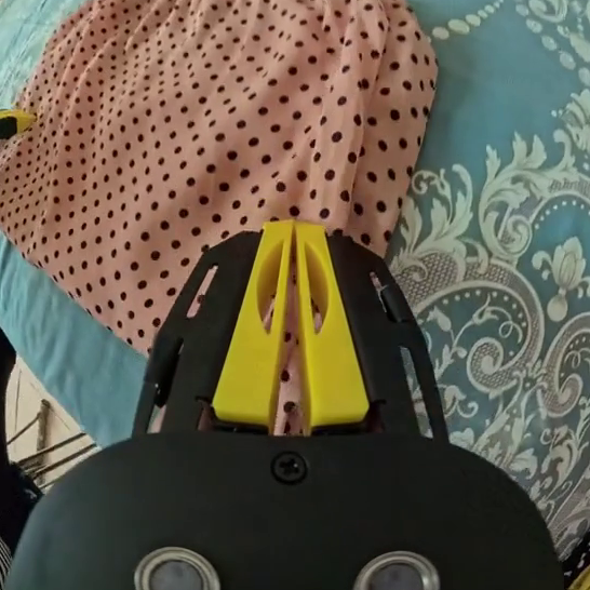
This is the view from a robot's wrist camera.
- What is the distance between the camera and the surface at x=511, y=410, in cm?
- 22.3 cm.
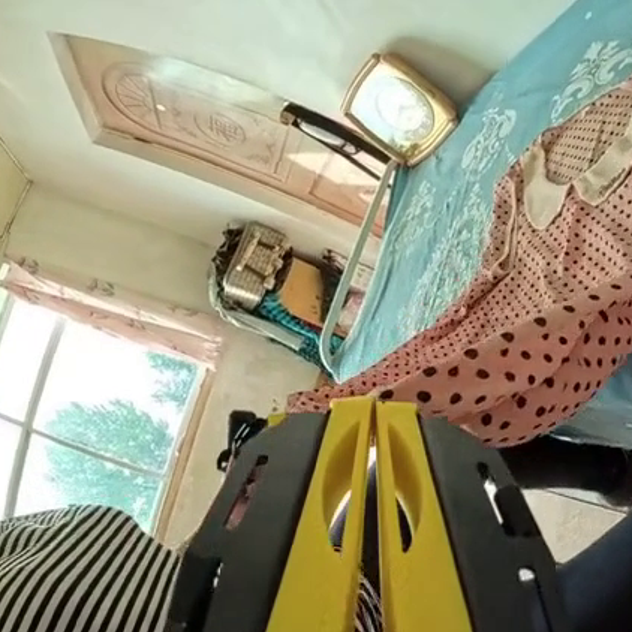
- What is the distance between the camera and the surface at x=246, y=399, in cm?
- 437.0 cm.
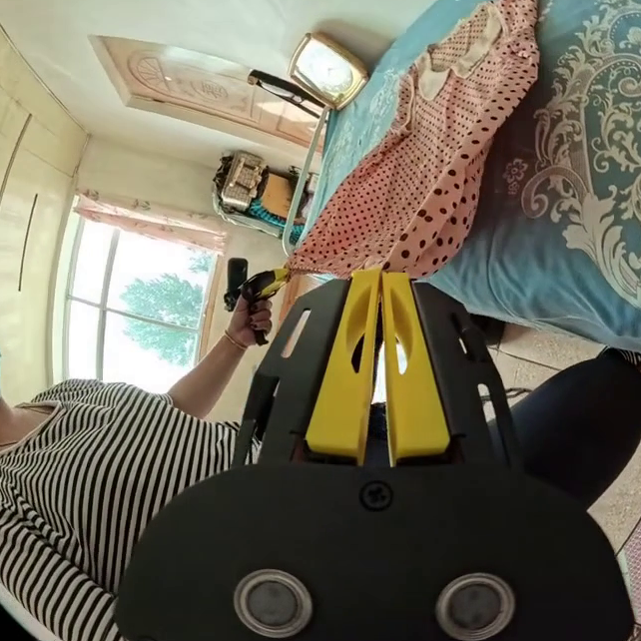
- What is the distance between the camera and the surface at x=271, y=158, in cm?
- 305.6 cm.
